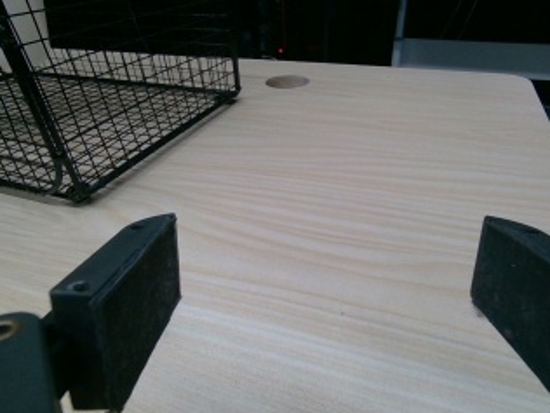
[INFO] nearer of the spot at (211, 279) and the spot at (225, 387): The spot at (225, 387)
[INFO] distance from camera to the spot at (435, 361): 0.142 meters
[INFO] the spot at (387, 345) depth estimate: 0.149 meters
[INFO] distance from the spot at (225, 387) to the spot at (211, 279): 0.056 meters
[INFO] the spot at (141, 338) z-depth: 0.077 meters
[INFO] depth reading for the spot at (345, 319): 0.160 meters
